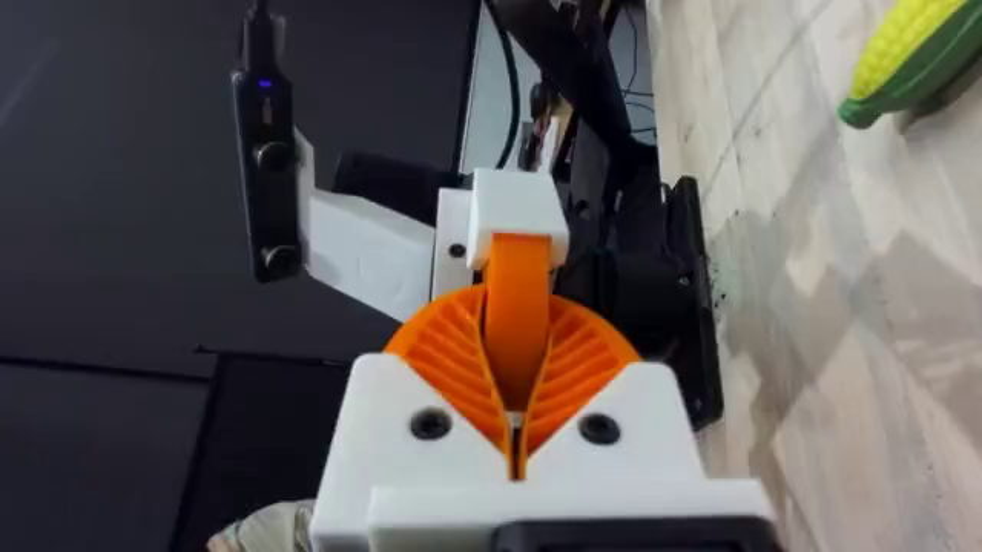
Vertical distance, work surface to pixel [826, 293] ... 0.00 meters.
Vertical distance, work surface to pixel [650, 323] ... 0.04 meters.
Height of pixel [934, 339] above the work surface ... 0.00 meters.
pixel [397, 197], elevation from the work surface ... 0.23 meters.
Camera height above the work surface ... 0.19 meters.
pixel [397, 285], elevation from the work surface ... 0.22 meters.
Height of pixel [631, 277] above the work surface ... 0.06 meters.
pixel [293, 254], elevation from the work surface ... 0.28 meters.
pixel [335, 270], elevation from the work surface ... 0.26 meters.
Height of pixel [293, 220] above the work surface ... 0.29 meters.
